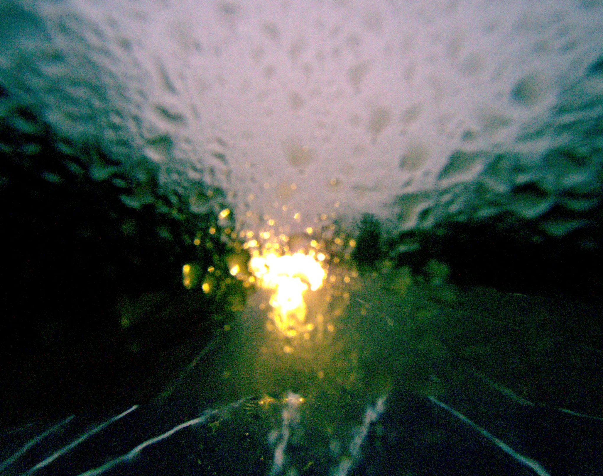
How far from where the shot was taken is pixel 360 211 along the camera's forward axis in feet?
211

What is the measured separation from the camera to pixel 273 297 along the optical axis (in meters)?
11.2

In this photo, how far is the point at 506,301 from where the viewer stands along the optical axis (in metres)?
8.88

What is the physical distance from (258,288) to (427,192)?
3448 cm

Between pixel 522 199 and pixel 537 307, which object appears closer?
pixel 537 307

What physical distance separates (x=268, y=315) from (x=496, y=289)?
10.2m

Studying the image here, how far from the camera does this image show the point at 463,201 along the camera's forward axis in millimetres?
39082

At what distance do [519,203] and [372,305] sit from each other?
14241 mm

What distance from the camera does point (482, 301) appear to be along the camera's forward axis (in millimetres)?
8998

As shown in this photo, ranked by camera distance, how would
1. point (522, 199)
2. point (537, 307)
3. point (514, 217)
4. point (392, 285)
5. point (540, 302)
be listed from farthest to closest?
point (514, 217)
point (522, 199)
point (392, 285)
point (540, 302)
point (537, 307)

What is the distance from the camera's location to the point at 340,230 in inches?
3092

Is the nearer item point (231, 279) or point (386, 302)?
point (386, 302)

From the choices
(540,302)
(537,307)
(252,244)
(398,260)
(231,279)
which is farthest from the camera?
(252,244)

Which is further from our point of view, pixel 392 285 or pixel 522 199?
pixel 522 199

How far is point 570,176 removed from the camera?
53.8 ft

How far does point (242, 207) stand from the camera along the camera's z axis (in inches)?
2671

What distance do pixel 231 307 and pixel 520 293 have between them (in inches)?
430

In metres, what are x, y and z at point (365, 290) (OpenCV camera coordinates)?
(3.01, 2.50, 12.59)

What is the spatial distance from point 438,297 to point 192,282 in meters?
13.8

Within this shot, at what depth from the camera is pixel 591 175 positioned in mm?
15161

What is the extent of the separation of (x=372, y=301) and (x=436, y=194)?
3398 centimetres

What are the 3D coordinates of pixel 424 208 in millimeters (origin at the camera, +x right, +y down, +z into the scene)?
(18207, -4261, 40798)

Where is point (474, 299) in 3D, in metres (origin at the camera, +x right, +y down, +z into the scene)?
(5.96, 2.16, 9.27)
